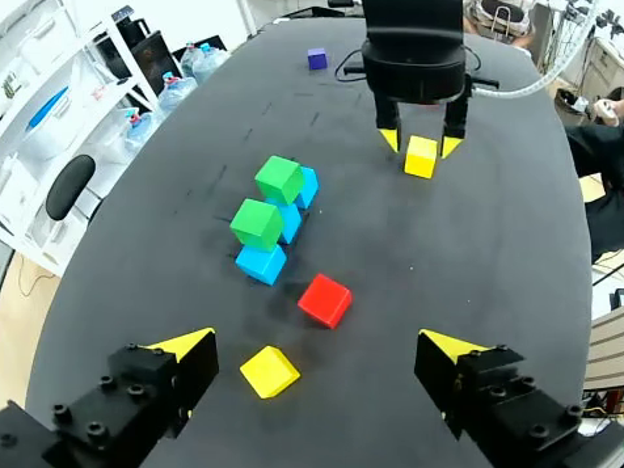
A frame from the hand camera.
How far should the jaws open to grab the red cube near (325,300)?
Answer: It's about 1.4in across.
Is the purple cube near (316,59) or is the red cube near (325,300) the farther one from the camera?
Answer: The purple cube is more distant.
